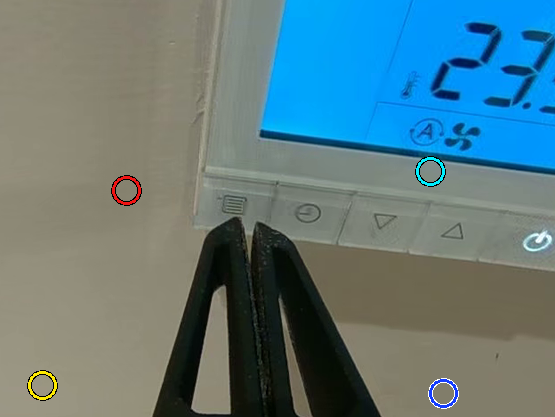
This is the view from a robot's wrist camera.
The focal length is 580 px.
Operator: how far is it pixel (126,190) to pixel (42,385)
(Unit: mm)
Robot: 94 mm.
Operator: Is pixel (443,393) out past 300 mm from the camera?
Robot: No.
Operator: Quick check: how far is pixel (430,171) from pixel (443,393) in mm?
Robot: 104 mm.
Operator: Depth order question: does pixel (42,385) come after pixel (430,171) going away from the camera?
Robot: Yes.
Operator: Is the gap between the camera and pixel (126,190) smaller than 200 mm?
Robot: Yes.
